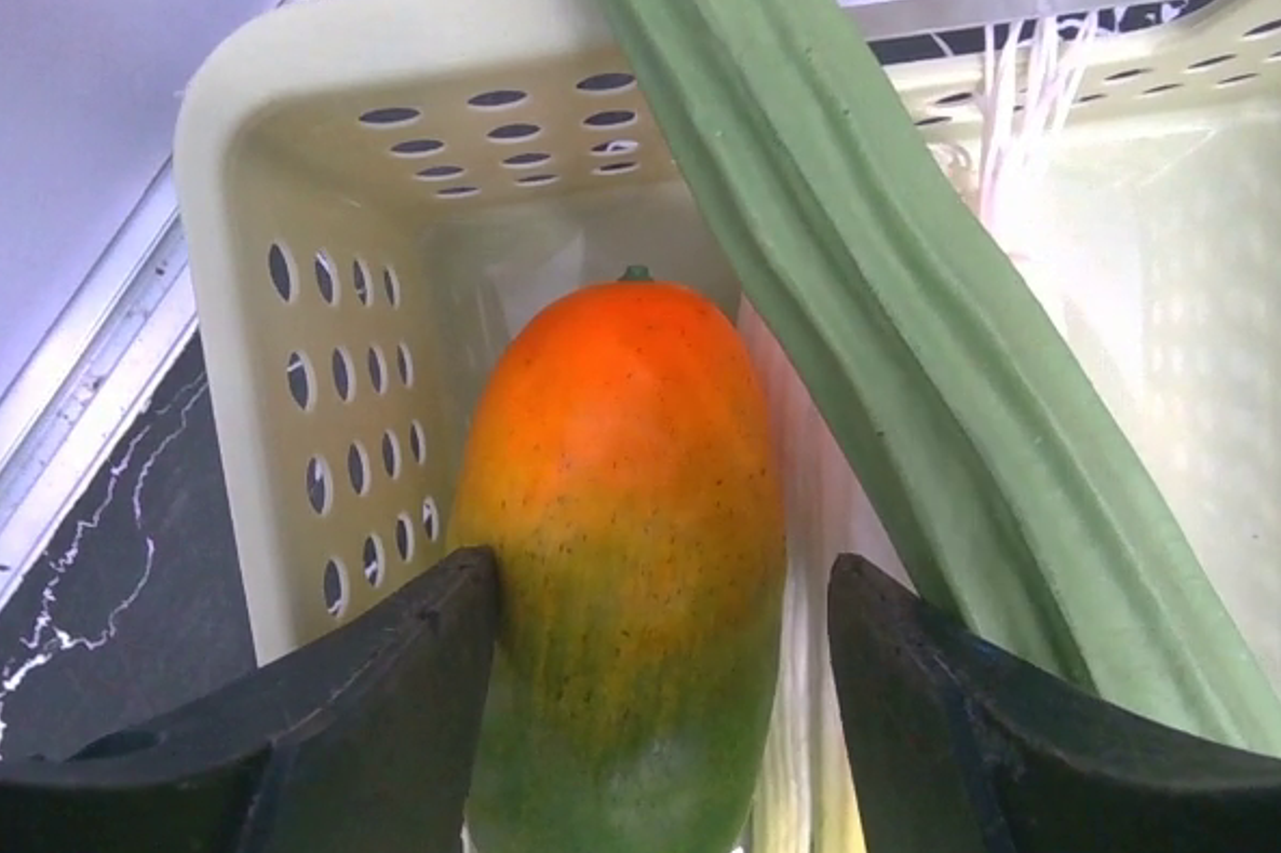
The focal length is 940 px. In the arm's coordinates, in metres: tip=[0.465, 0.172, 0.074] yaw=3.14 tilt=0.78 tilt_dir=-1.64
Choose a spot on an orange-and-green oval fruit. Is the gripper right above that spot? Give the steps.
Orange-and-green oval fruit: pixel (623, 506)
Where the gripper would land: (657, 573)
Offset right in the image ≈ -0.006 m
Offset up in the image ≈ 0.013 m
Image right, in the arm's axes = (cos(yaw), sin(yaw)) = (cos(3.14), sin(3.14)) = (-1.000, 0.002)
Image up, in the arm's axes = (-sin(yaw), cos(yaw)) = (-0.002, -1.000)
Move = offset right * image right + offset up * image up = -0.006 * (-1.000, 0.002) + 0.013 * (-0.002, -1.000) = (0.006, -0.013) m
Goal = tip + move = (0.465, 0.172) + (0.006, -0.013) = (0.471, 0.159) m
Length of the move = sqrt(0.006^2 + (-0.013)^2) = 0.014 m
Lined up (within 0.02 m)? 0.014 < 0.02, so yes
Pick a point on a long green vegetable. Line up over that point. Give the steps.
Long green vegetable: pixel (1016, 497)
Where the gripper would land: (657, 573)
Offset right in the image ≈ 0.038 m
Offset up in the image ≈ 0.018 m
Image right, in the arm's axes = (cos(yaw), sin(yaw)) = (cos(3.14), sin(3.14)) = (-1.000, 0.002)
Image up, in the arm's axes = (-sin(yaw), cos(yaw)) = (-0.002, -1.000)
Move = offset right * image right + offset up * image up = 0.038 * (-1.000, 0.002) + 0.018 * (-0.002, -1.000) = (-0.038, -0.018) m
Goal = tip + move = (0.465, 0.172) + (-0.038, -0.018) = (0.427, 0.154) m
Length of the move = sqrt((-0.038)^2 + (-0.018)^2) = 0.042 m
Lined up to begin with (within 0.02 m)? 0.042 >= 0.02, so no
